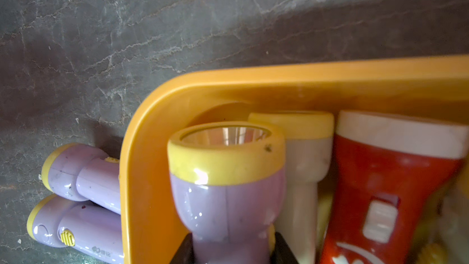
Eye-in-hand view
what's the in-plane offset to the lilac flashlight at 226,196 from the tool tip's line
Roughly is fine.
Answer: Left by 0 cm, then up by 4 cm.
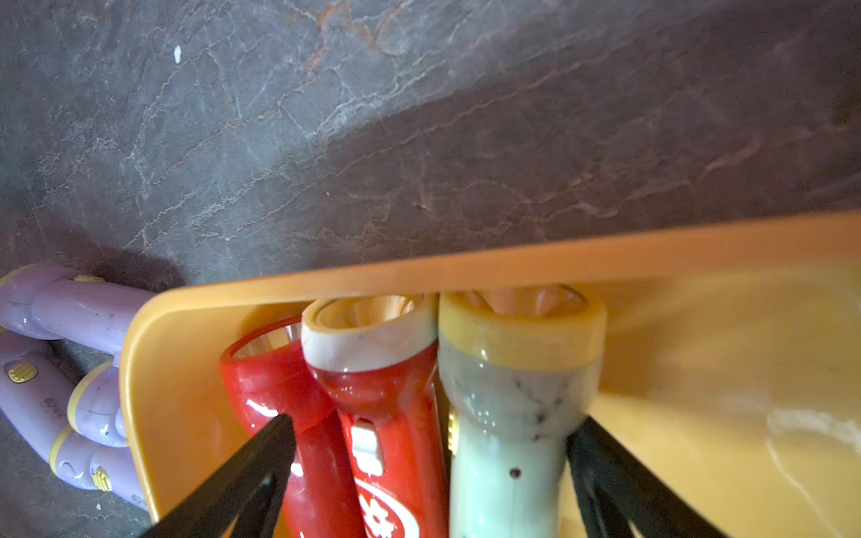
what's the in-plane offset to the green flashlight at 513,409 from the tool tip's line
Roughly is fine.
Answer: Right by 2 cm, then up by 3 cm.
